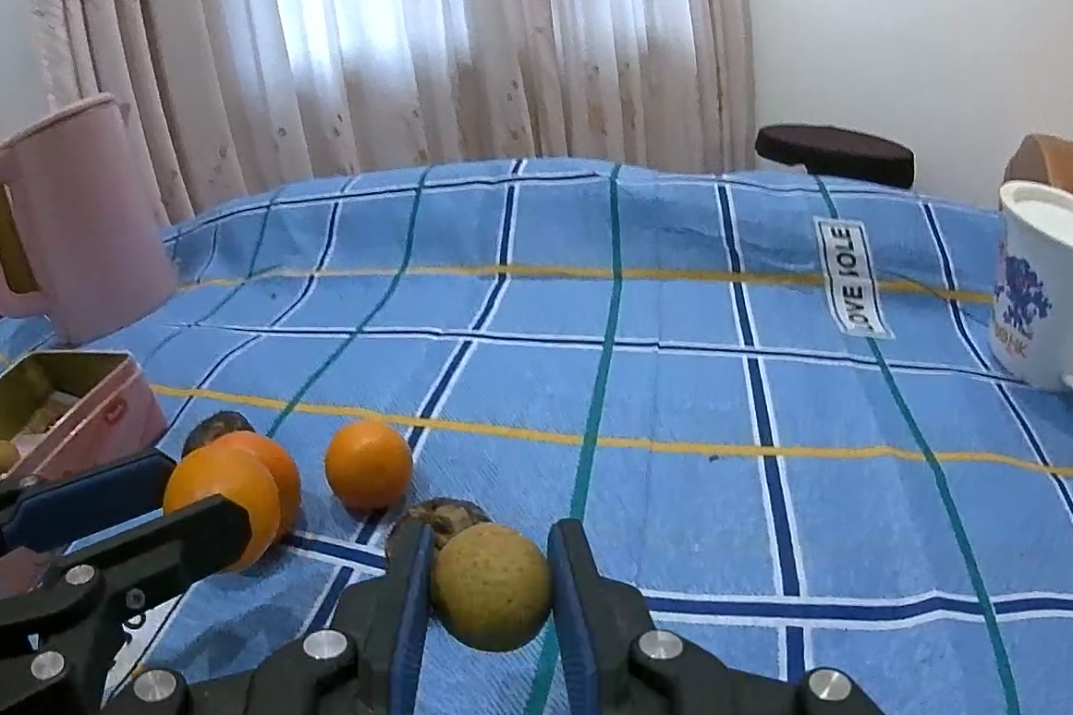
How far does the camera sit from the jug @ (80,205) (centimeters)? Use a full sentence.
In camera coordinates, the jug @ (80,205) has a depth of 38.4 centimeters.

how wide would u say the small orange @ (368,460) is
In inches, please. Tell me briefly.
The small orange @ (368,460) has a width of 1.3 inches.

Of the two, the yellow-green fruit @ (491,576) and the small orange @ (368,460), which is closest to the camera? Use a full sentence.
Comparing the yellow-green fruit @ (491,576) and the small orange @ (368,460), the smaller distance from the camera belongs to the yellow-green fruit.

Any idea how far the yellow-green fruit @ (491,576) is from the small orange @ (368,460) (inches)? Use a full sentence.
The small orange @ (368,460) lies at a distance from the yellow-green fruit @ (491,576) of about 4.5 inches.

